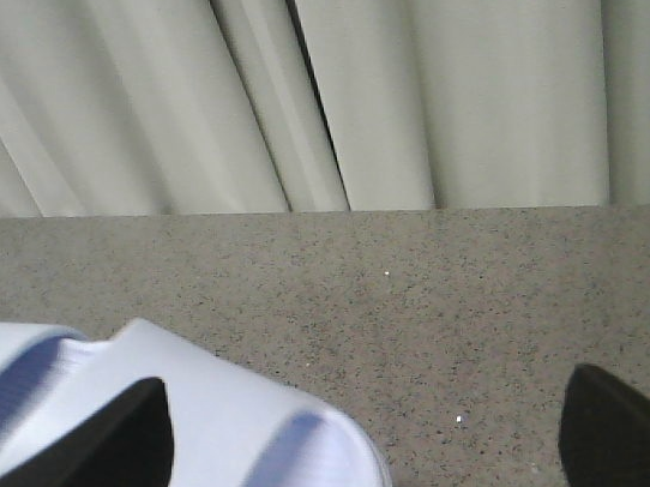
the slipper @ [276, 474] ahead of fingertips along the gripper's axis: 8.2 cm.
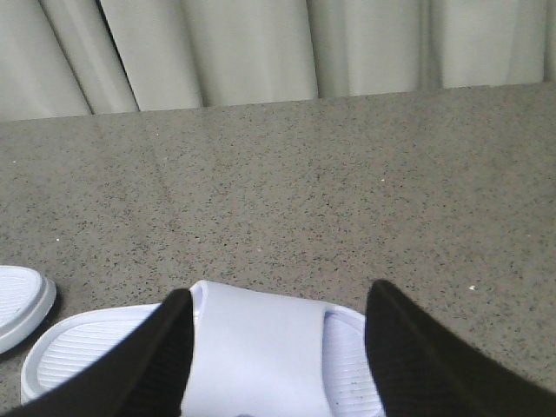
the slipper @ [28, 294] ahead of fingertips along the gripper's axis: 18.4 cm.
